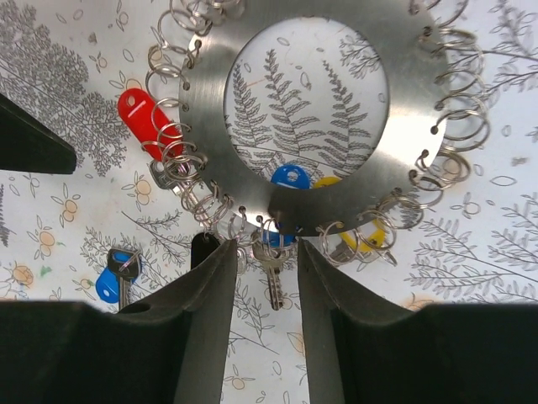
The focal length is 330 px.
max dimension of the red key (centimeters) = 4
the red key depth (centimeters) = 19
